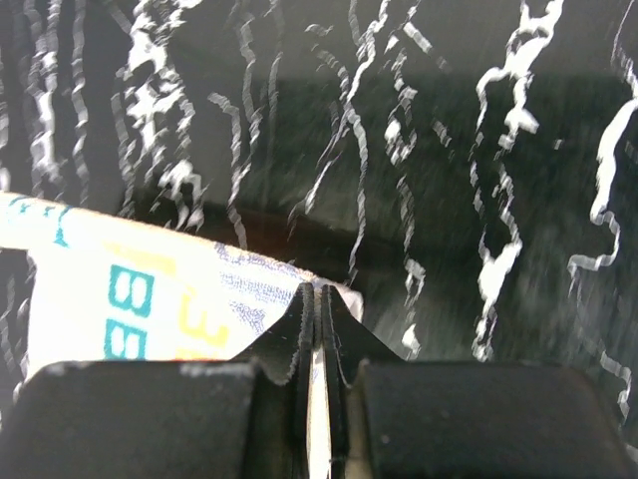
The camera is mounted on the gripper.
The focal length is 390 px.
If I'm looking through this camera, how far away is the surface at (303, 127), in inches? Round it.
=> 8 inches
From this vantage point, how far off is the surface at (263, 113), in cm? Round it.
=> 22 centimeters
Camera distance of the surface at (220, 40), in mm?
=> 226 millimeters
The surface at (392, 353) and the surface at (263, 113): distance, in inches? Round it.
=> 7 inches
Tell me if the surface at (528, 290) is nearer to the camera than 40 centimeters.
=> yes
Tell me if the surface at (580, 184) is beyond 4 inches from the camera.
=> yes
